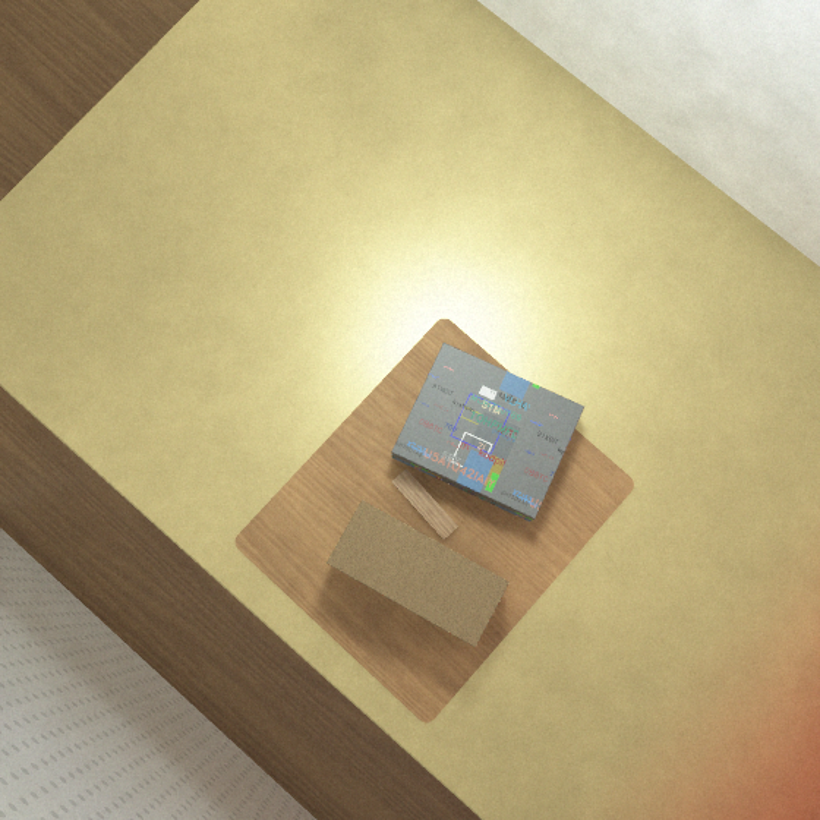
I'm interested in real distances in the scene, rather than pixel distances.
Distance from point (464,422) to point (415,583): 20 cm
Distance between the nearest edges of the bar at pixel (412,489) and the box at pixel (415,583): 1 cm
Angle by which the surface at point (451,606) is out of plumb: 90 degrees
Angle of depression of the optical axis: 80 degrees
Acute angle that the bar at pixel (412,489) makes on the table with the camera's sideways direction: 48 degrees
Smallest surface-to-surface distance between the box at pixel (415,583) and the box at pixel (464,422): 7 cm
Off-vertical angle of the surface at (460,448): 90 degrees
